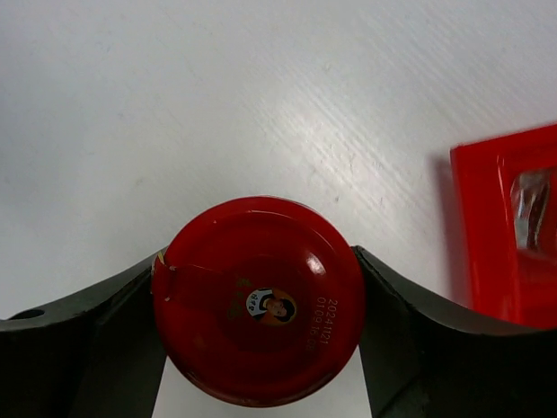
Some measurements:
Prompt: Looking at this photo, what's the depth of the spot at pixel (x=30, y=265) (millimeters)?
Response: Somewhere near 256 millimeters.

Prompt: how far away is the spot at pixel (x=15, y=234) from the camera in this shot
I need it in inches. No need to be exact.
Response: The spot at pixel (x=15, y=234) sits about 10 inches away.

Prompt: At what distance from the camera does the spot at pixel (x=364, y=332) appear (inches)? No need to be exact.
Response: Roughly 5 inches.

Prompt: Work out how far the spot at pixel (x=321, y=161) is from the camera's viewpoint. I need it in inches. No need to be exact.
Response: It's roughly 9 inches from the lens.

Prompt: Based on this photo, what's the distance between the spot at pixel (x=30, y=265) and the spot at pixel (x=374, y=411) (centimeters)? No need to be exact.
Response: Somewhere around 26 centimeters.

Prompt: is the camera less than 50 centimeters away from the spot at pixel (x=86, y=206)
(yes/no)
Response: Yes.

